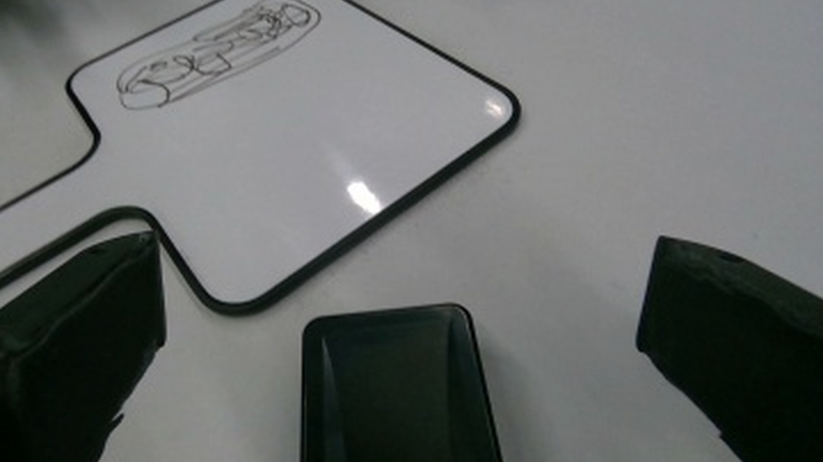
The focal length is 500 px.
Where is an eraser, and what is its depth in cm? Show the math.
Location: (396, 392)
Endpoints: (302, 394), (488, 394)
Span in the image = 488 - 302 = 186 px
Physical span: about 4.7 cm
Distance from the camera = focal length * physical span / span in the image = 500 * 4.7 / 186 = 12.6 cm
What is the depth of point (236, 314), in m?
0.18
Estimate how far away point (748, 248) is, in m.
0.17
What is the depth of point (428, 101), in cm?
22.7
